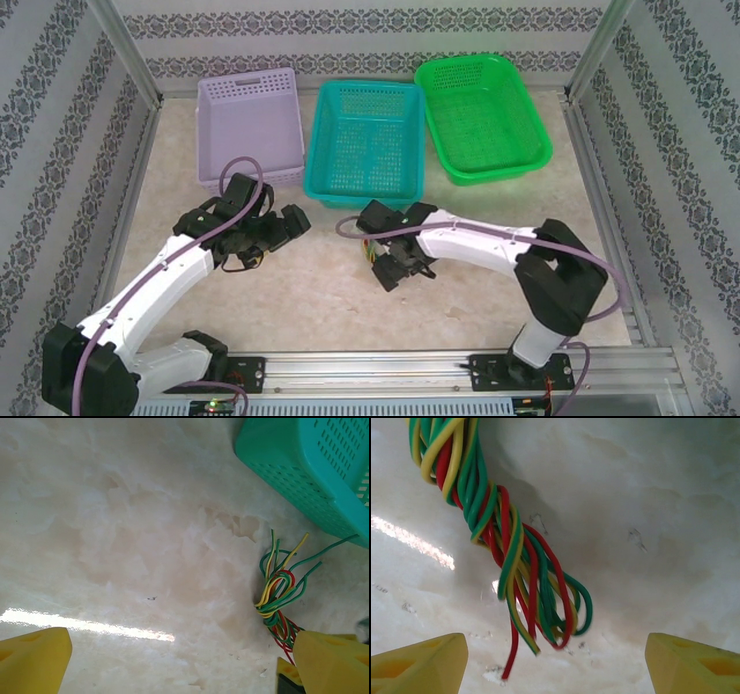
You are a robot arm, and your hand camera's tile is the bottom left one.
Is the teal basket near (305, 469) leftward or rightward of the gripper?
right
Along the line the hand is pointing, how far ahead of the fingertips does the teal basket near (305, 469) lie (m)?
0.073 metres from the fingertips.
